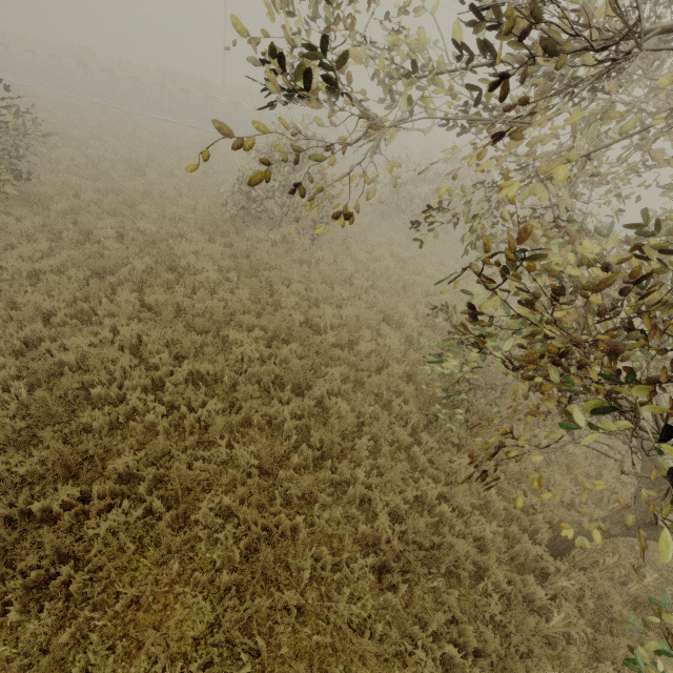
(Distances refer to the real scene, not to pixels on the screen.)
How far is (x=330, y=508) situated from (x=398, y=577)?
1.36m

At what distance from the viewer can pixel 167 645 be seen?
394cm

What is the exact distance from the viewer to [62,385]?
19.1 ft

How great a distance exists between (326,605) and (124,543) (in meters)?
2.87

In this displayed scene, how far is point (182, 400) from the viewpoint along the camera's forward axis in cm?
618

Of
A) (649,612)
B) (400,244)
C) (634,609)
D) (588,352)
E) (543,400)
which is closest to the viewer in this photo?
(588,352)

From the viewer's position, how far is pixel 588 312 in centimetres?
257

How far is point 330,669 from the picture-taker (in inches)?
156

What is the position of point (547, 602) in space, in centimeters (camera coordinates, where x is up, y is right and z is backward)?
(-385, 306, -488)

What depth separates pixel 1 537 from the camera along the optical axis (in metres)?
4.12

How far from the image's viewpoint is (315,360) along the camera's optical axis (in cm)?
761

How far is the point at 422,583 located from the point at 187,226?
1127 cm

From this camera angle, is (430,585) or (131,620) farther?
(430,585)

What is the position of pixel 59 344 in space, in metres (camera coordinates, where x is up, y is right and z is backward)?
(-0.16, -5.45, -6.62)

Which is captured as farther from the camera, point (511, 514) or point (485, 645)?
point (511, 514)

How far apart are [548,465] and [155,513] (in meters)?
7.45

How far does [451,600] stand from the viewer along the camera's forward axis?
15.4 ft

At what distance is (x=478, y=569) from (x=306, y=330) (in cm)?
587

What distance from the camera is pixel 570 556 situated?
18.0ft

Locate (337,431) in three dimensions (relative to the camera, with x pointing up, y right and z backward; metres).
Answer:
(-1.75, 0.01, -6.20)

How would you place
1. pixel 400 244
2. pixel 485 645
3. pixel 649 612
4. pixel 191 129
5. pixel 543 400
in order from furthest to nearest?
1. pixel 191 129
2. pixel 400 244
3. pixel 649 612
4. pixel 485 645
5. pixel 543 400

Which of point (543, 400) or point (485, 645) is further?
point (485, 645)
